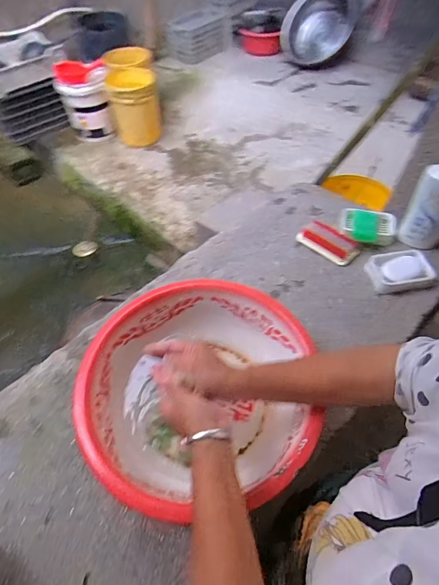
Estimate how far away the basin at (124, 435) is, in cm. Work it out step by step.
Edges: (72, 410), (323, 410)
Actual size parallel to the image plane ~ 39.5 cm
Apparent size = 323 - 72 = 251 px
Focal length ~ 350 px
Distance from the camera = focal length * actual size / apparent size = 350 * 39.5 / 251 = 55.1 cm
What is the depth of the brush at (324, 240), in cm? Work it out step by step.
Edges: (303, 228), (354, 258)
Actual size parallel to the image plane ~ 13.7 cm
Apparent size = sqrt((354 - 303)**2 + (258 - 228)**2) = 59 px
Distance from the camera = focal length * actual size / apparent size = 350 * 13.7 / 59 = 81.3 cm
